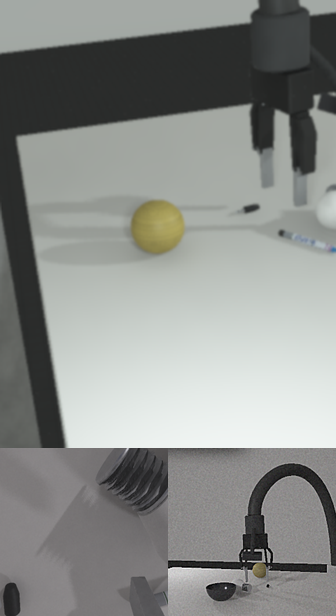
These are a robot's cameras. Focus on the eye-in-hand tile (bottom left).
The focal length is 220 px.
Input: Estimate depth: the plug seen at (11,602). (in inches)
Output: 5.7 inches
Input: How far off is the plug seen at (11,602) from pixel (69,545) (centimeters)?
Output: 5.2 centimeters
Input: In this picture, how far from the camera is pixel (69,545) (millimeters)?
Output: 139 millimeters
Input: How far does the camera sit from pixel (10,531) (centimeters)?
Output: 13.5 centimeters
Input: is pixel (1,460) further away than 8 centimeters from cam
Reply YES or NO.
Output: YES
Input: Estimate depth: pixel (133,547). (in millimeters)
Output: 140 millimeters
